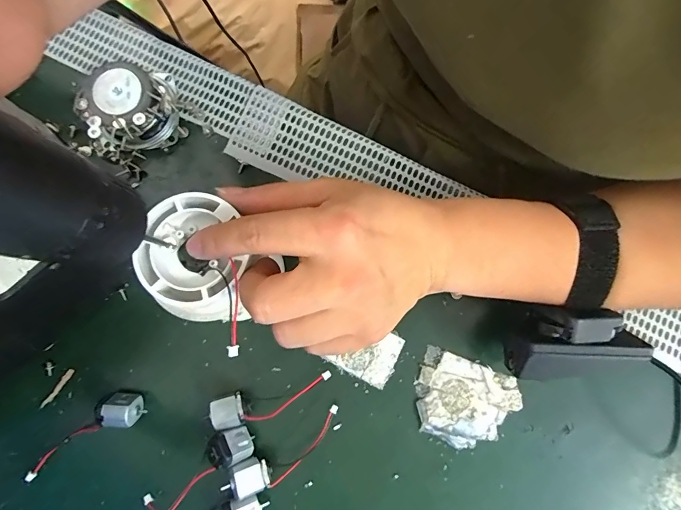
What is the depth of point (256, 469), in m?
0.23
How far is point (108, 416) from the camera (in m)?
0.23
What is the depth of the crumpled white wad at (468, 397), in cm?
25.7
